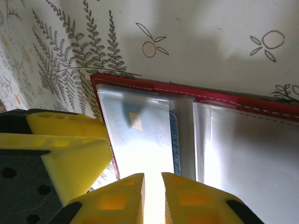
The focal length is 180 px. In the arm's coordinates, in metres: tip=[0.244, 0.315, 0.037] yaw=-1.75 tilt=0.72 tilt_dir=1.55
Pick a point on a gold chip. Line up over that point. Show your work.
Gold chip: pixel (135, 121)
Going straight down, the gripper lands at: (171, 163)
Error right in the image ≈ -0.024 m
Error up in the image ≈ 0.020 m
Image right, in the arm's axes = (cos(yaw), sin(yaw)) = (cos(-1.75), sin(-1.75)) = (-0.178, -0.984)
Image up, in the arm's axes = (-sin(yaw), cos(yaw)) = (0.984, -0.178)
Move = error right * image right + error up * image up = -0.024 * (-0.178, -0.984) + 0.020 * (0.984, -0.178) = (0.024, 0.020) m
Target = tip + move = (0.244, 0.315) + (0.024, 0.020) = (0.268, 0.335) m
Length of the move = sqrt(0.024^2 + 0.020^2) = 0.031 m
Lined up before the move (within 0.02 m)? 0.031 >= 0.02, so no
